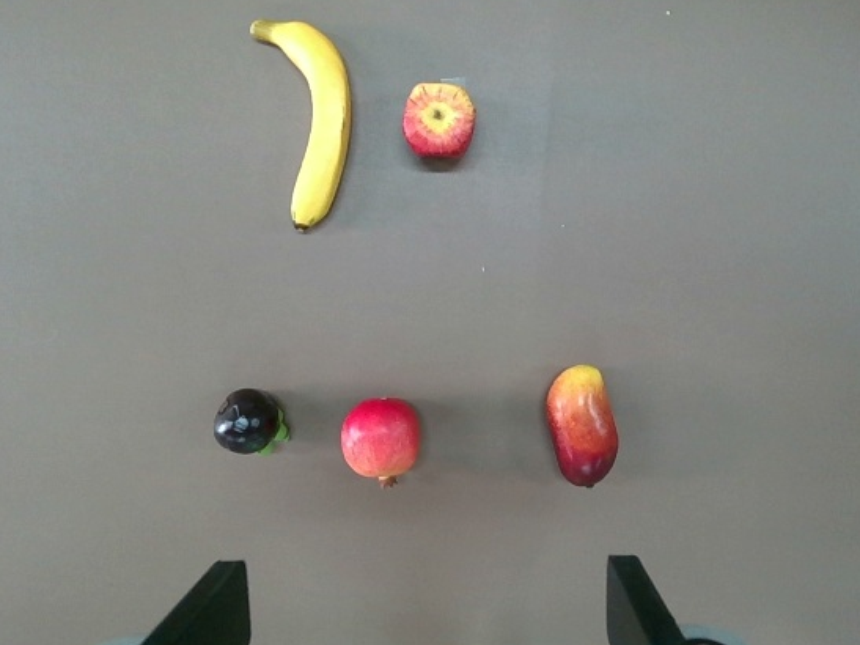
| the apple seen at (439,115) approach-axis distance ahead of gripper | 15.0 in |
